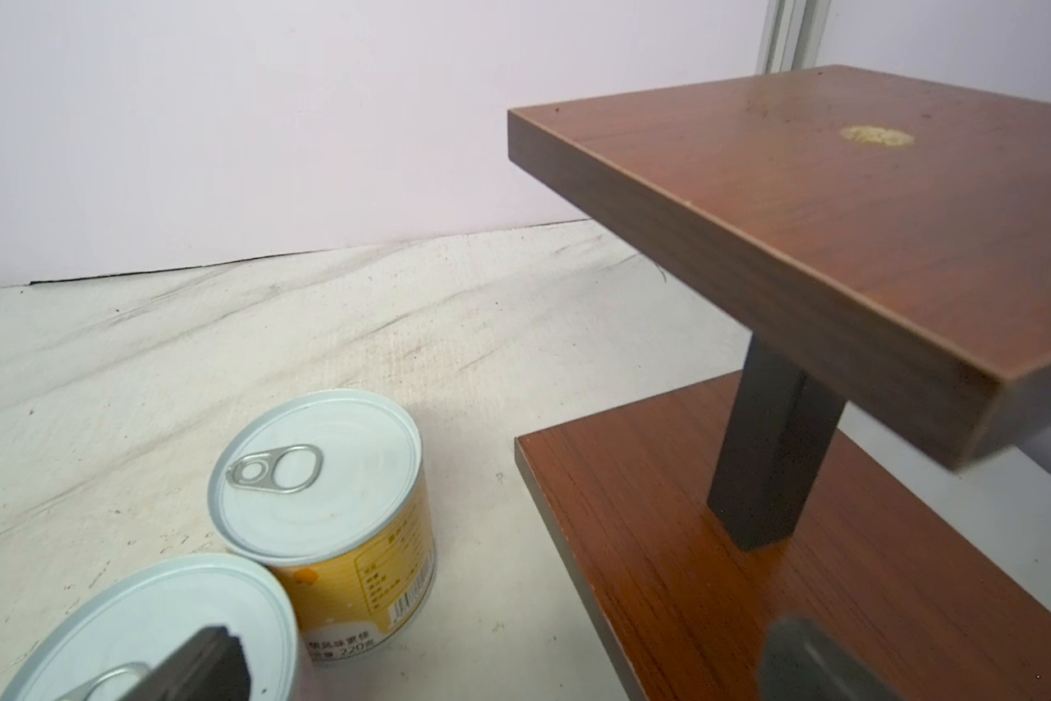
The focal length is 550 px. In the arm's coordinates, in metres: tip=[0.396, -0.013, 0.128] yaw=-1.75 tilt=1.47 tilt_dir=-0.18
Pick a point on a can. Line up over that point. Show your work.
Can: pixel (128, 648)
Where the gripper would land: below the picture
Offset right in the picture ≈ -0.104 m
Offset up in the picture ≈ 0.032 m
Picture right, in the arm's axes = (cos(yaw), sin(yaw)) = (cos(-1.75), sin(-1.75)) = (-0.178, -0.984)
Picture up, in the arm's axes = (-sin(yaw), cos(yaw)) = (0.984, -0.178)
Move = offset right * picture right + offset up * picture up = -0.104 * (-0.178, -0.984) + 0.032 * (0.984, -0.178) = (0.050, 0.097) m
New position = tip + move = (0.396, -0.013) + (0.050, 0.097) = (0.446, 0.084) m
Length of the move = sqrt(0.050^2 + 0.097^2) = 0.109 m
Lined up before the move (within 0.02 m)? 0.109 >= 0.02, so no
